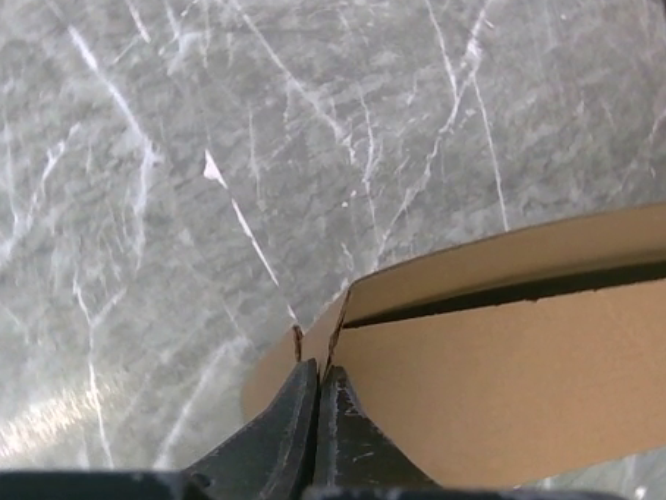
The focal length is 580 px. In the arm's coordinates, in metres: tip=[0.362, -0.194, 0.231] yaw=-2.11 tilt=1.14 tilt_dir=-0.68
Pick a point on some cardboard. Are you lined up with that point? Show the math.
Cardboard: pixel (552, 348)
Going straight down, the gripper lands at: (231, 413)
Error right in the picture ≈ 0.099 m
Error up in the picture ≈ 0.020 m
Picture right, in the arm's axes = (cos(yaw), sin(yaw)) = (cos(-2.11), sin(-2.11)) = (-0.513, -0.858)
Picture up, in the arm's axes = (-sin(yaw), cos(yaw)) = (0.858, -0.513)
Move = error right × picture right + error up × picture up = 0.099 × (-0.513, -0.858) + 0.020 × (0.858, -0.513) = (-0.034, -0.095) m
Target = tip + move = (0.362, -0.194) + (-0.034, -0.095) = (0.328, -0.289) m
Distance to move = √((-0.034)² + (-0.095)²) = 0.101 m
Lined up (within 0.02 m)? 0.101 ≥ 0.02, so no
